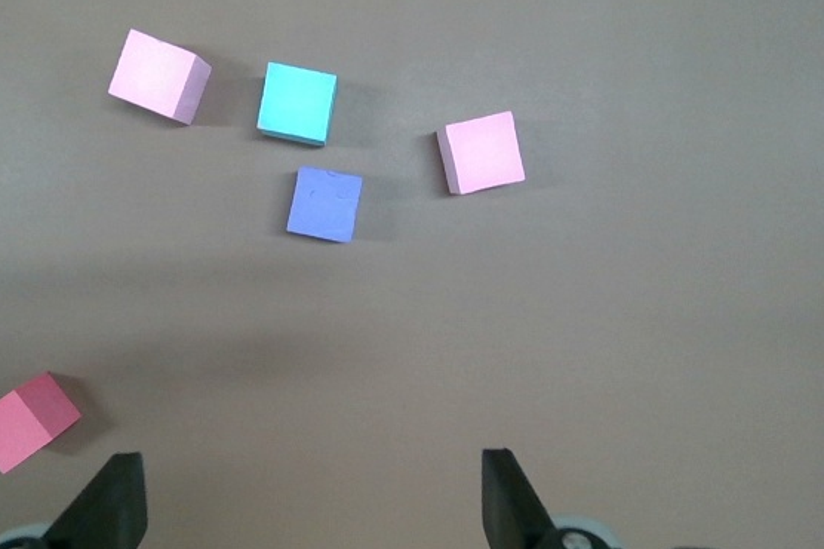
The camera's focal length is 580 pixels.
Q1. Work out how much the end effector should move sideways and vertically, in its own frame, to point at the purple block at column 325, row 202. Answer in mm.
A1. left: 11, up: 60

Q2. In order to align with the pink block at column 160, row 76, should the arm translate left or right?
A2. left

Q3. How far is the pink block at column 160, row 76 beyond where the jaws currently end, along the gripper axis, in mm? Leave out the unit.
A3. 359

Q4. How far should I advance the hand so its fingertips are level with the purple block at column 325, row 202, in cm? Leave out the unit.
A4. 35.7

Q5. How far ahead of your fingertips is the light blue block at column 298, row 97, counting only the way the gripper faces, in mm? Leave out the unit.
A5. 360

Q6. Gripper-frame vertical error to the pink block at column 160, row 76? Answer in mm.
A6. up: 170

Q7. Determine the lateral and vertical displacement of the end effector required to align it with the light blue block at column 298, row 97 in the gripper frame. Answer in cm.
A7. left: 3.4, up: 15.2

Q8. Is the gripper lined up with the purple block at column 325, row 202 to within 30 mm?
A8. no

